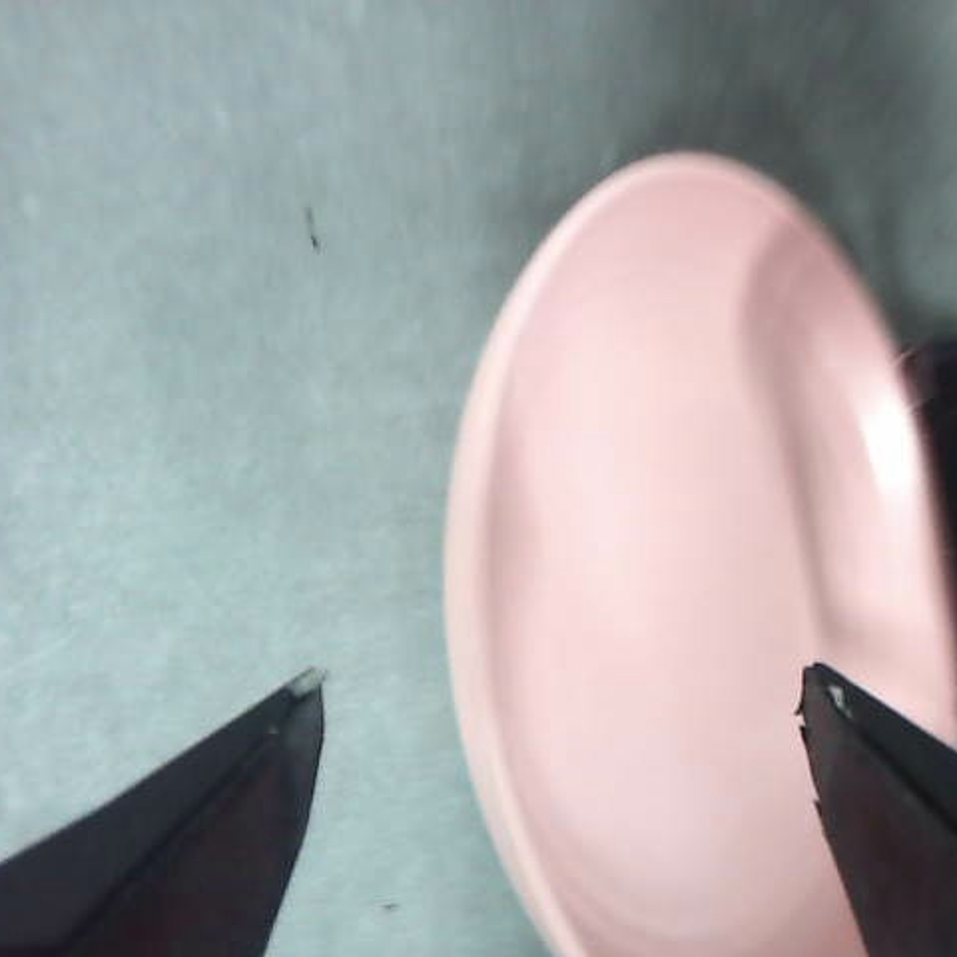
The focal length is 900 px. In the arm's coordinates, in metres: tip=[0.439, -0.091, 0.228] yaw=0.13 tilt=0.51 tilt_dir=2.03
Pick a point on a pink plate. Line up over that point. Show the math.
Pink plate: at (690, 557)
Going straight down, the gripper lands at: (649, 643)
Gap right in the picture ~ 0.011 m
Gap up in the picture ~ 0.023 m
Picture right, in the arm's axes = (cos(yaw), sin(yaw)) = (cos(0.13), sin(0.13)) = (0.992, 0.130)
Picture up, in the arm's axes = (-sin(yaw), cos(yaw)) = (-0.130, 0.992)
Move = gap right * picture right + gap up * picture up = 0.011 * (0.992, 0.130) + 0.023 * (-0.130, 0.992) = (0.008, 0.024) m
Target = tip + move = (0.439, -0.091) + (0.008, 0.024) = (0.447, -0.067) m
Length of the move = sqrt(0.008**2 + 0.024**2) = 0.025 m
Lined up before moving (within 0.02 m)? 0.025 >= 0.02, so no
